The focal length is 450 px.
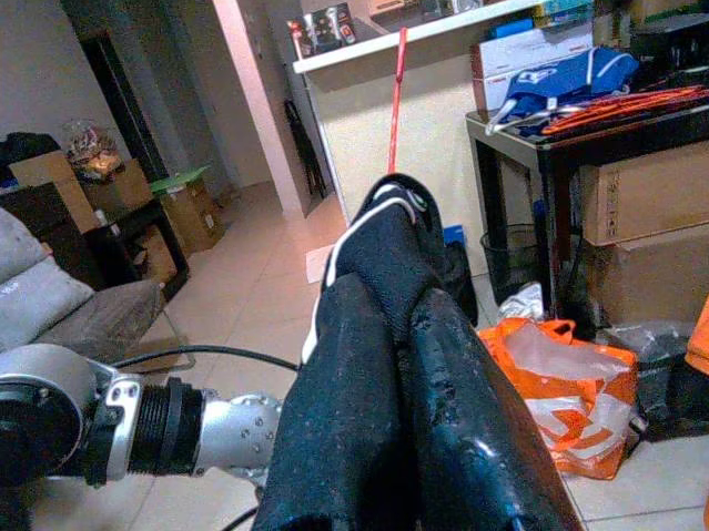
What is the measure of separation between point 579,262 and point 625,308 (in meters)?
0.157

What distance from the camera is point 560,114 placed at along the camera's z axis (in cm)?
103.5

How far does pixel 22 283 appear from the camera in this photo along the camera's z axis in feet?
4.025

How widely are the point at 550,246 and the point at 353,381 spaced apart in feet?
3.500

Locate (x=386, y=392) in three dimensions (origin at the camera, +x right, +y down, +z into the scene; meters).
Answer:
(0.005, 0.018, 0.064)

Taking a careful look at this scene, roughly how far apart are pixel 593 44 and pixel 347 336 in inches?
60.46

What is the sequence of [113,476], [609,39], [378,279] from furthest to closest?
[609,39], [113,476], [378,279]

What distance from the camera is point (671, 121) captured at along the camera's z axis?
0.913 meters

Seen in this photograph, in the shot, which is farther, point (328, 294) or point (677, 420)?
point (677, 420)

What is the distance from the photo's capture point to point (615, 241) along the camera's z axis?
1.019 meters

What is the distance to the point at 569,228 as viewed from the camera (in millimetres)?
1013

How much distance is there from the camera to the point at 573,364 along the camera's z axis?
0.887m

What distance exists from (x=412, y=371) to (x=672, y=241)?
3.707 ft

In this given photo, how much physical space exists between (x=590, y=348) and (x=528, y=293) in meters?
0.387

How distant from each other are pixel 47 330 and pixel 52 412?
1.170 metres

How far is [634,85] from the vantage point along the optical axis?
1058 mm

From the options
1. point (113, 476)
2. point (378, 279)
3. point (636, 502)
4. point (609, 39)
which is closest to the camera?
point (378, 279)

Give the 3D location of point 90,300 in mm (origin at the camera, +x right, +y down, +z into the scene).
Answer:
(-810, 109, 1370)

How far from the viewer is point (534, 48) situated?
1282 millimetres

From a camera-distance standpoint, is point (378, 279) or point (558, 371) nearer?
point (378, 279)

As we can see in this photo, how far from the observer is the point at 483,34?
4.499 feet

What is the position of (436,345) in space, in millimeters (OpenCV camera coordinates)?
(12, 12, 69)
